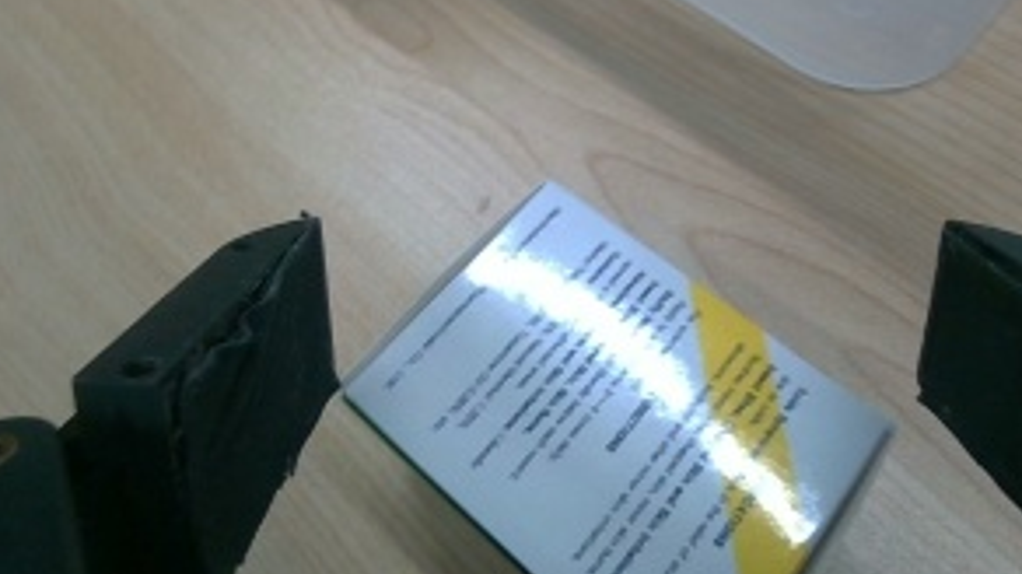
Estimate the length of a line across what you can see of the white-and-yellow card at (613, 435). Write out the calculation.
Actual size ~ 4.6 cm
Edges: (520, 564), (715, 295)
Size in the image = sqrt((715 - 520)**2 + (564 - 295)**2) = 332 px
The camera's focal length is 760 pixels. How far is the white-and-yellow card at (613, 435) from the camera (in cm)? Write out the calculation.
Distance from the camera = focal length * actual size / size in the image = 760 * 4.6 / 332 = 10.5 cm
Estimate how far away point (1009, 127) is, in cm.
17.2
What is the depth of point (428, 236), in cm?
16.5
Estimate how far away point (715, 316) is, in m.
0.113
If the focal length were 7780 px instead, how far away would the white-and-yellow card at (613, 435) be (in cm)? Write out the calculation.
Distance from the camera = focal length * actual size / size in the image = 7780 * 4.6 / 332 = 107.8 cm
